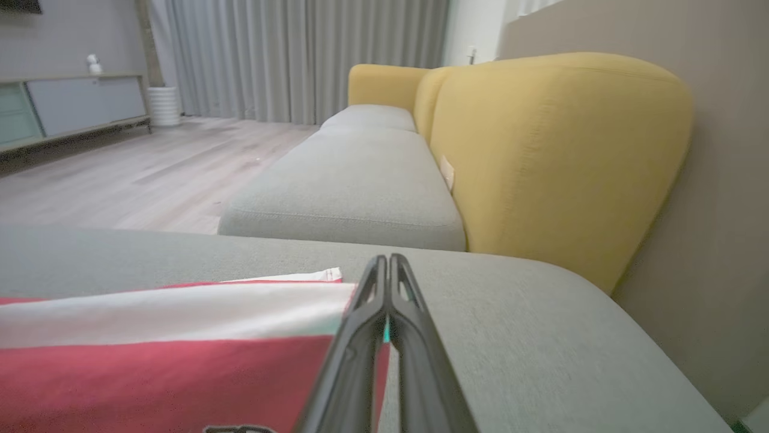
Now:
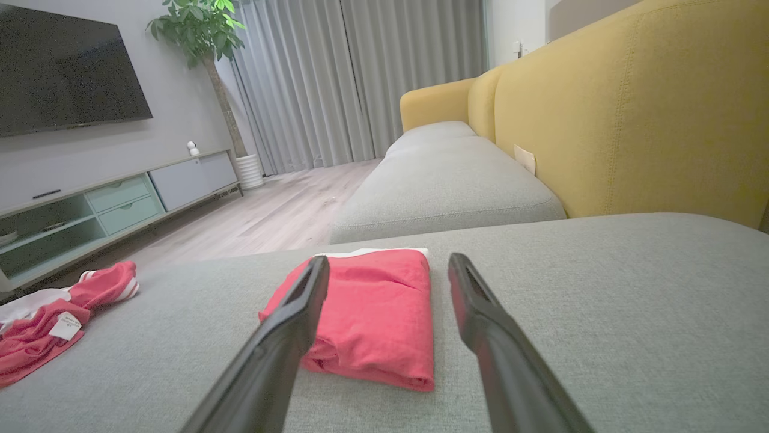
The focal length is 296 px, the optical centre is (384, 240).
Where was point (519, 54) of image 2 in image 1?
[471, 59]
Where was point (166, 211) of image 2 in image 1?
[43, 136]
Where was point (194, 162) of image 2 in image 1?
[92, 82]
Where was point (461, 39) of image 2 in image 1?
[424, 24]
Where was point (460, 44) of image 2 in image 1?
[422, 29]
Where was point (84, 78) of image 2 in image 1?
out of view
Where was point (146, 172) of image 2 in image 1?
[22, 82]
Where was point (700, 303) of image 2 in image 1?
[529, 383]
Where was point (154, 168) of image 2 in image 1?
[35, 78]
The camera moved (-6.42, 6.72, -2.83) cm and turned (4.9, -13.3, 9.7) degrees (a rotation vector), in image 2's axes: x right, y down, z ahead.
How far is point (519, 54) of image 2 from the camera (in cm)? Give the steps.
In image 1: (471, 59)
Lens distortion: small
Corrected for the turn = (471, 59) rotated by (-4.9, 13.3, -9.7) degrees = (513, 60)
Shift in x = 513 - 519 = -6 px, too small to triangulate
Depth: about 202.6 cm
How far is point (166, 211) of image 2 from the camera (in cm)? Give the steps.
In image 1: (43, 136)
Lens distortion: too large to triangulate
Depth: about 225.4 cm
